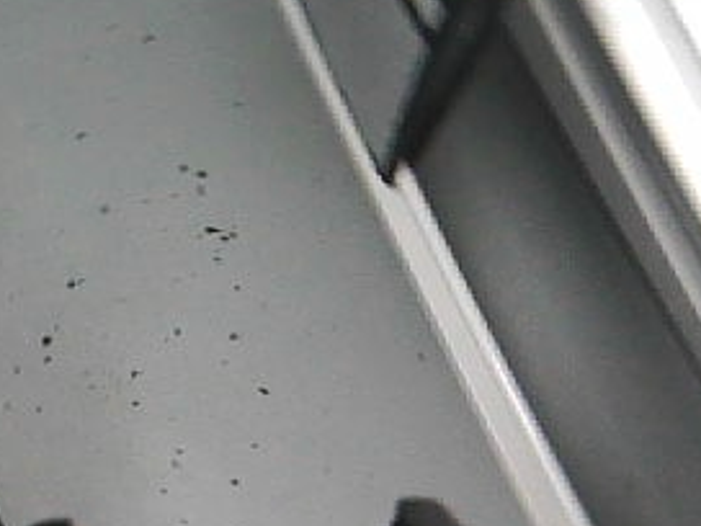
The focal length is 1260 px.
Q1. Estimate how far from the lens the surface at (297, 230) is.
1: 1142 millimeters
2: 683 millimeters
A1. 1

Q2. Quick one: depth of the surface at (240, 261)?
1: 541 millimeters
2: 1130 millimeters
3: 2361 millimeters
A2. 2

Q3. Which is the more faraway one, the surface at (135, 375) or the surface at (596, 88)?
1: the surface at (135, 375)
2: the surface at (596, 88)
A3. 1

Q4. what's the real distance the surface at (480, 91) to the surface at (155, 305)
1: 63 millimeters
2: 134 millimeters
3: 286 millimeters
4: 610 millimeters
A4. 4

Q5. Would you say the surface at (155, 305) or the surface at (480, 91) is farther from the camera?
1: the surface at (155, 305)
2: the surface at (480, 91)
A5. 1

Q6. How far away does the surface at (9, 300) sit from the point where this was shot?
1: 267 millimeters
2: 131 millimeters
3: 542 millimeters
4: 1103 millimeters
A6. 4

